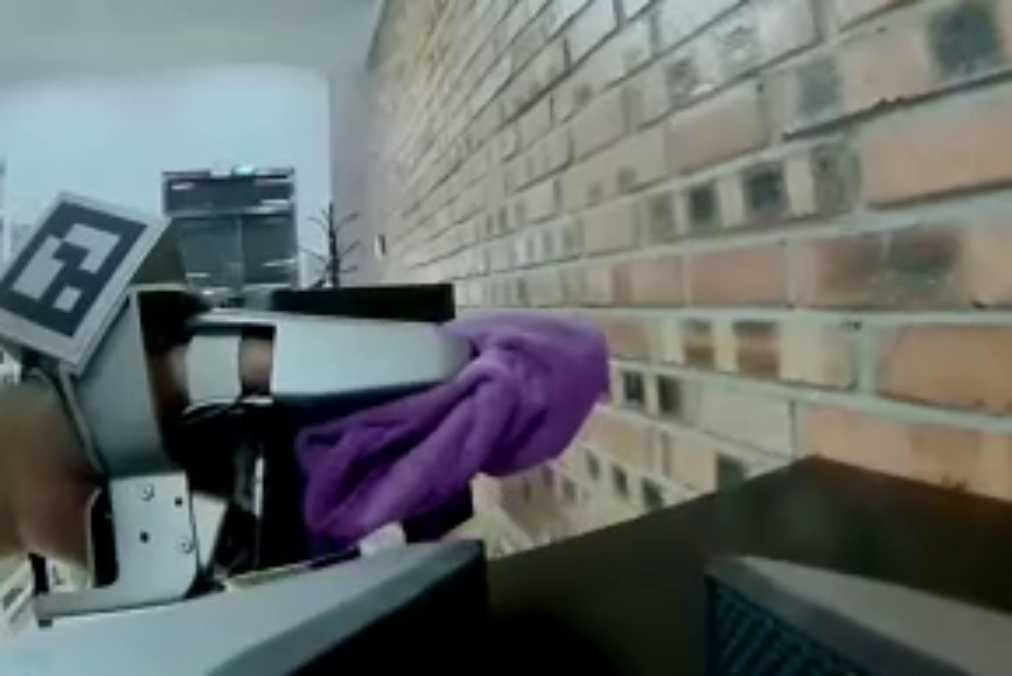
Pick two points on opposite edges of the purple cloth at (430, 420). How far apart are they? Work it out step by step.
Actual span ≈ 12.4 cm
Edge pixels: (306, 474), (602, 348)
Span in pixels = √((602 - 306)² + (474 - 348)²) = 322 px
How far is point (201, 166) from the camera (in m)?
3.197
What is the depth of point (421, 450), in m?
0.179
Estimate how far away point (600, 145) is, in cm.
60.2
